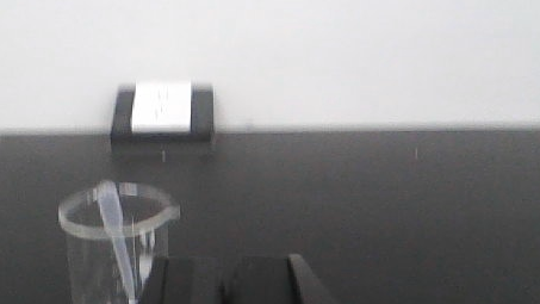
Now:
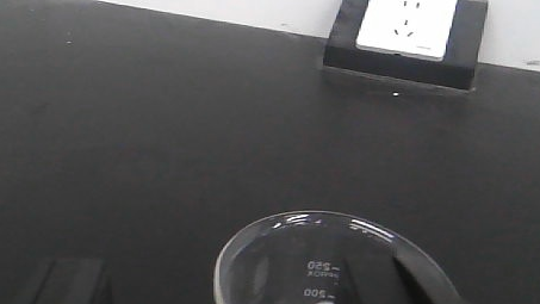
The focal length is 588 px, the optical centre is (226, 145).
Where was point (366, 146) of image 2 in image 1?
[146, 189]
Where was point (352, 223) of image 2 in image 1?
[124, 194]
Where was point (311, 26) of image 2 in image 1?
[97, 123]
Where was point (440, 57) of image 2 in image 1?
[188, 128]
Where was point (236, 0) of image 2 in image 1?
[35, 112]
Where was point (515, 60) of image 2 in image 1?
[239, 123]
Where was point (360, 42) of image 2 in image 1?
[134, 127]
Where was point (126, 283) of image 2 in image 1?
out of view
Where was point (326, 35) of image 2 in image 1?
[109, 127]
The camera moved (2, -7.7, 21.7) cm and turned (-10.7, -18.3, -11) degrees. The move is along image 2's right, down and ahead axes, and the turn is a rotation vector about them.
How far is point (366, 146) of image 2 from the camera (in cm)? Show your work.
Match in image 1: (146, 189)
Lens distortion: small
Without the rotation = (146, 189) rotated by (10.7, 18.3, 11) degrees = (339, 81)
Shift in y = 81 - 146 = -65 px
Pixels from centre = 81 - 145 = -64 px
Depth = (focal length × move down - pixels from centre × move ahead) / shift = (588 × (-7.7) - (-64) × 21.7) / (-65) = (-4527.6 - (-1388.8)) / (-65) = -3138.8 / (-65) = 48.3 cm
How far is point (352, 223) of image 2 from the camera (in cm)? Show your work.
Match in image 1: (124, 194)
Lens distortion: small
Without the rotation = (124, 194) rotated by (10.7, 18.3, 11) degrees = (316, 81)
Shift in y = 81 - 223 = -142 px
Pixels from centre = 81 - 145 = -64 px
Depth = (focal length × move down - pixels from centre × move ahead) / shift = (588 × (-7.7) - (-64) × 21.7) / (-142) = (-4527.6 - (-1388.8)) / (-142) = -3138.8 / (-142) = 22.1 cm
